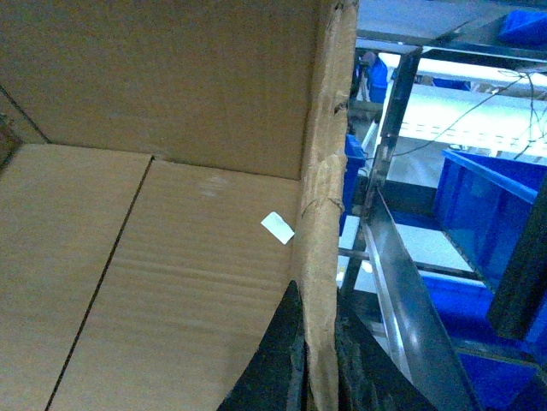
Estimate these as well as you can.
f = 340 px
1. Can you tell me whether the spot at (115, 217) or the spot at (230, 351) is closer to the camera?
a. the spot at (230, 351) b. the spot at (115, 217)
a
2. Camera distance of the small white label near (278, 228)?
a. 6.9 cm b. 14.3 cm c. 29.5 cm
c
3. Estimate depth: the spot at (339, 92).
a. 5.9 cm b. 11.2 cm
b
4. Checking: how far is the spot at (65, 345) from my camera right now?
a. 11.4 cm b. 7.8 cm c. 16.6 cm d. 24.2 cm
d
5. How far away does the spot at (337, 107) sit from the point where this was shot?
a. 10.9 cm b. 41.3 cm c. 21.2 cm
a
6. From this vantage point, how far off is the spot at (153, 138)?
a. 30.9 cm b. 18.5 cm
a
